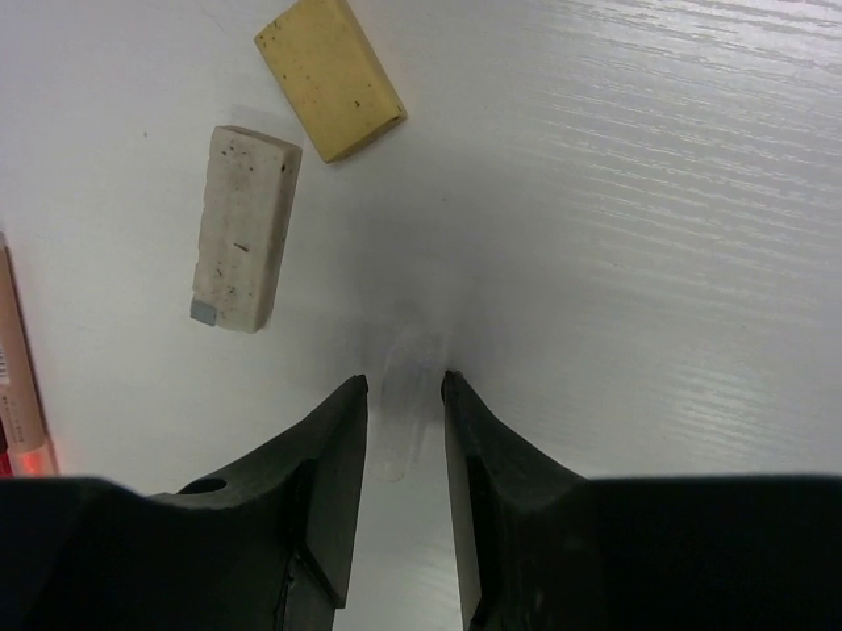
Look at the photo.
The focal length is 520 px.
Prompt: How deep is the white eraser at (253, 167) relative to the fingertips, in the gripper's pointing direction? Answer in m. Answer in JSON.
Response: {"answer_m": 0.033}

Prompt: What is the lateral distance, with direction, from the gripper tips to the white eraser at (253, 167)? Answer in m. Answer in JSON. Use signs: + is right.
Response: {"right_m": -0.038}

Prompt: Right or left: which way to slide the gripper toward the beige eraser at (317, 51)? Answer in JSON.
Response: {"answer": "left"}

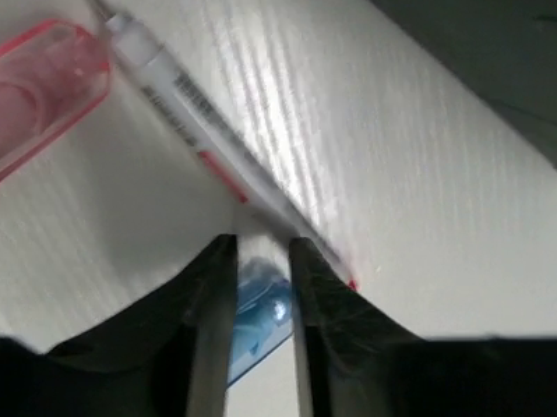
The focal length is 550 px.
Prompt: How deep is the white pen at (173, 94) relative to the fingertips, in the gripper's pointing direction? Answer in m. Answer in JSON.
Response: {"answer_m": 0.017}

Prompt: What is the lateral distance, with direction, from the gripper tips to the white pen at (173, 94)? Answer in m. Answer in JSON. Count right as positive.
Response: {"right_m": -0.020}

